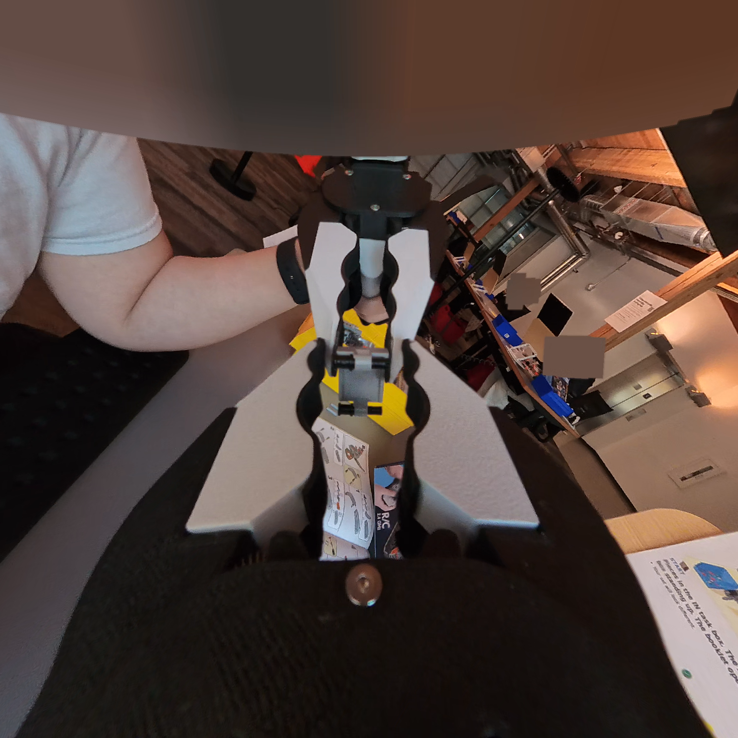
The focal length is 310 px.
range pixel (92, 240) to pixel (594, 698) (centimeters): 38.5
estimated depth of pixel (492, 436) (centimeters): 8.3
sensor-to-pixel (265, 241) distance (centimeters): 177.7
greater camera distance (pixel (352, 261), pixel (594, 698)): pixel (352, 261)
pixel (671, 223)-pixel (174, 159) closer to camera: pixel (174, 159)
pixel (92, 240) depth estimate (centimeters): 26.9
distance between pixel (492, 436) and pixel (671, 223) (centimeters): 522.5
